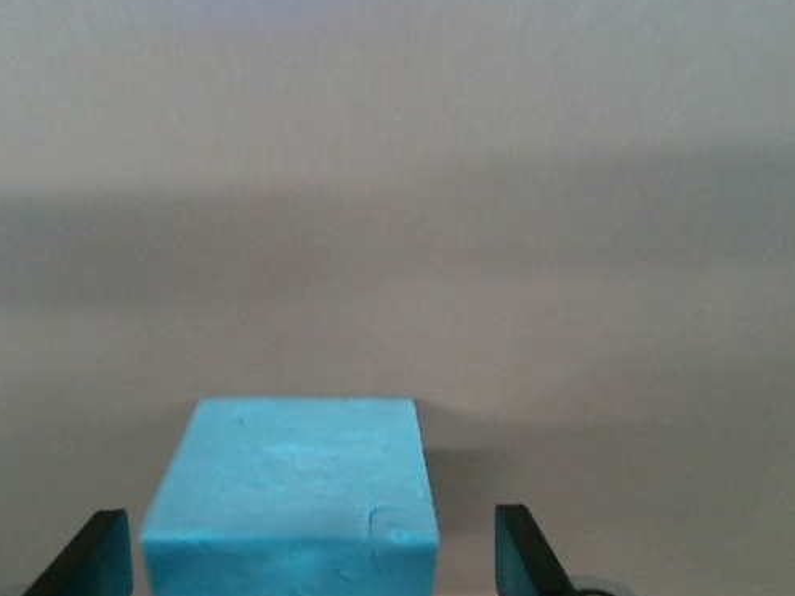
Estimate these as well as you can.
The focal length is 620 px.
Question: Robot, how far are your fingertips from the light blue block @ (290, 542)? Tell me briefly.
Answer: Approximately 36 millimeters.

